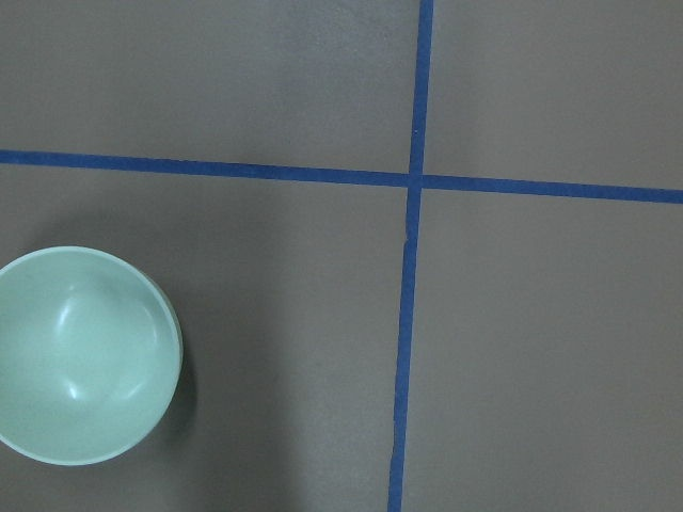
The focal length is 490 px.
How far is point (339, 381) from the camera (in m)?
0.359
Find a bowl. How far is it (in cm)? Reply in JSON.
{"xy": [91, 340], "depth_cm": 34.8}
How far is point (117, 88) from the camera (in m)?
0.353
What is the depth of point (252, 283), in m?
0.357
